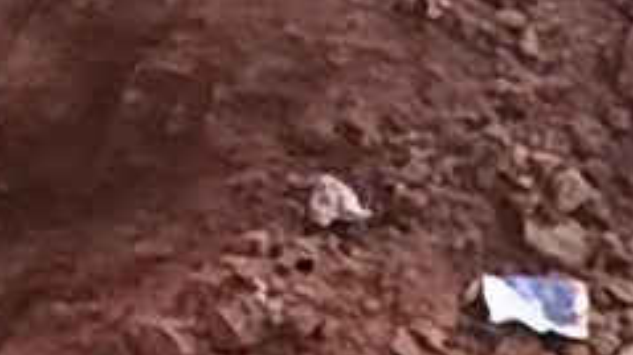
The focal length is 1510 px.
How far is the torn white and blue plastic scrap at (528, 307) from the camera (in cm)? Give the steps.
Edges: (482, 301), (590, 307)
Actual span ≈ 6.2 cm
Apparent span = √((590 − 482)² + (307 − 301)²) = 108 px
Depth = focal length × actual span / apparent span = 1510 × 6.2 / 108 = 86.7 cm
